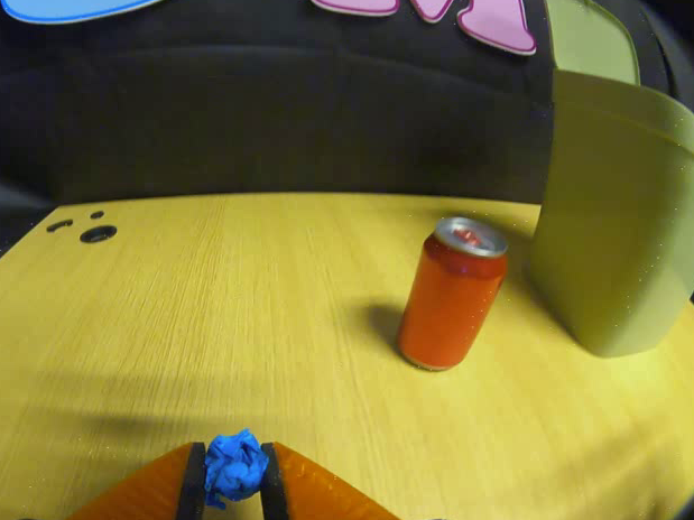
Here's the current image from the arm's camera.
> Tell me the distance between the camera and point (437, 502). (Unit: cm) Format: JSON
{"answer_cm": 16.6}
> Length of the straight line joining point (84, 402) and point (431, 343), in cm? Format: JSON
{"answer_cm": 25.2}
> what depth is point (431, 343) at
(Unit: cm) Format: JSON
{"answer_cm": 25.5}
> what is distance between point (330, 379) and point (381, 176)
(Unit: cm) Format: JSON
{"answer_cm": 39.4}
> Tell me the distance between the camera and point (330, 379). (Unit: cm) Format: JSON
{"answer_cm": 24.5}
> Let me know the depth of point (84, 402). (Unit: cm) Format: JSON
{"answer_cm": 17.5}
